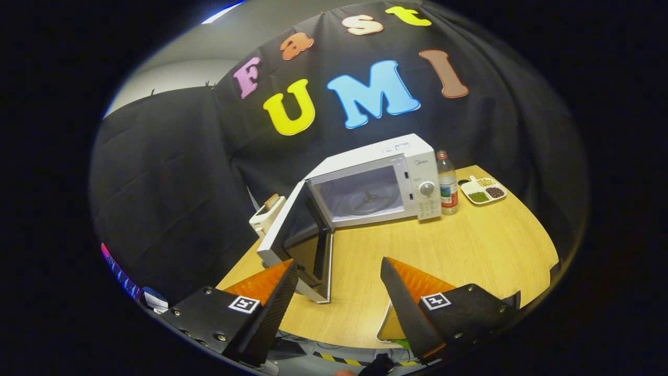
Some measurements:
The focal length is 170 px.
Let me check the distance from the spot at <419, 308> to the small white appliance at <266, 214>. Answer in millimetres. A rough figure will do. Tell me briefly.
Best guess: 624 mm.
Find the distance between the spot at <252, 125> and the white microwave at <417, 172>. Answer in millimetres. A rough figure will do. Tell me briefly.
Around 943 mm.
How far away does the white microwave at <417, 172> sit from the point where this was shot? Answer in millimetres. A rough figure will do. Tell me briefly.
It's roughly 398 mm from the lens.
